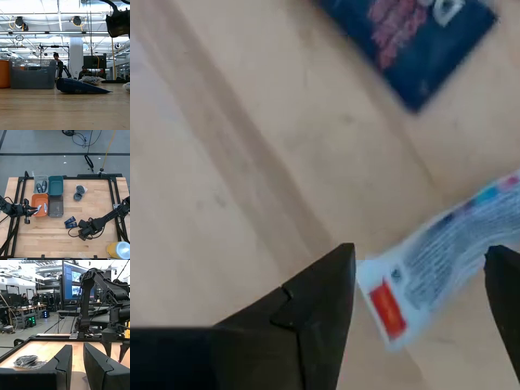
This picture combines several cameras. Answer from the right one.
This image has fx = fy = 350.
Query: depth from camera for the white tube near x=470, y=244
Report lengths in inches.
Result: 4.4
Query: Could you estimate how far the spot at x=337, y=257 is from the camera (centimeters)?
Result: 9.4
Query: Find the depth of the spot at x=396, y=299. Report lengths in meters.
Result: 0.118
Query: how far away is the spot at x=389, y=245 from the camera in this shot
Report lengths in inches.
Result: 5.5
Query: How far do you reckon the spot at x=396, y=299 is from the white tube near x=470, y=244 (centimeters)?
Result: 3.1
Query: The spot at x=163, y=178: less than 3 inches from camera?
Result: no
